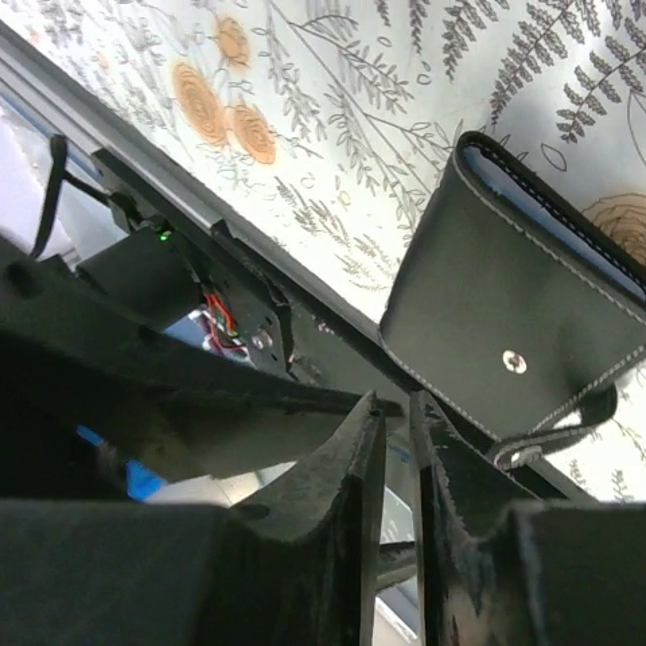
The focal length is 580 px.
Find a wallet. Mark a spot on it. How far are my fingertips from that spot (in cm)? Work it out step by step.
Where the fingertips would meet: at (396, 401), depth: about 14.9 cm
Wallet: at (522, 316), depth: about 17.6 cm
Forward = object depth - fingertip depth = 17.6 - 14.9 = 2.7 cm
Right of the fingertips: about 3.8 cm
Down from the fingertips: about -2.2 cm
Distance = sqrt(forward^2 + right^2 + down^2) = sqrt(2.7^2 + 3.8^2 + (-2.2)^2) = 5.2 cm
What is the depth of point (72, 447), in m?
0.133
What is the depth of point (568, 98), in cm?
14.2
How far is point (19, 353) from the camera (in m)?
0.109
